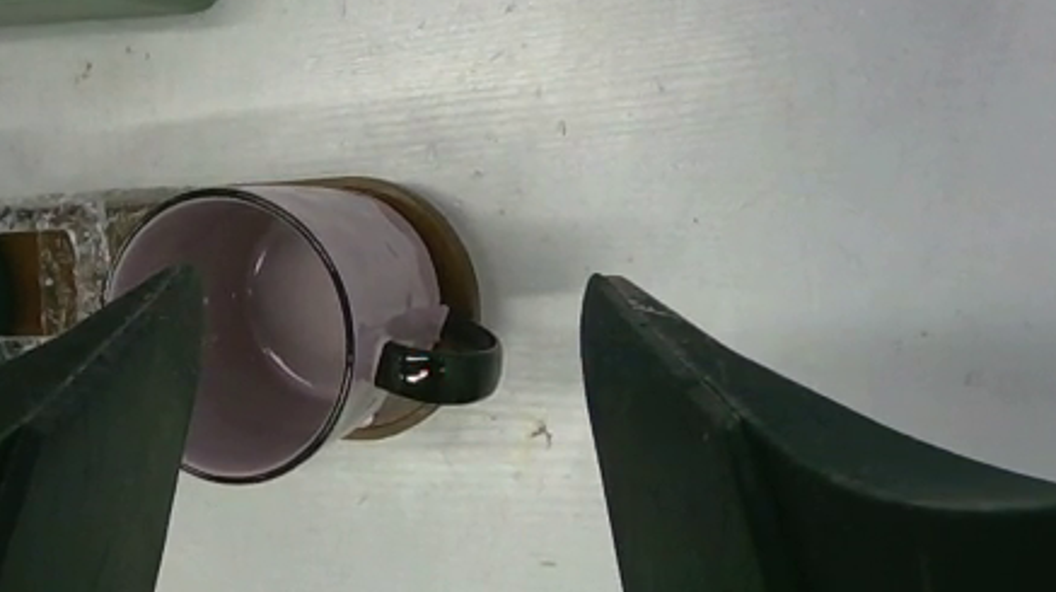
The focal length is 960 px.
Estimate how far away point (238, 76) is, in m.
0.414
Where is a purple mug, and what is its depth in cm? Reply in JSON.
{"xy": [296, 320], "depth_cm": 35.2}
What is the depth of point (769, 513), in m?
0.074
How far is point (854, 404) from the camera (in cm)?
32.4
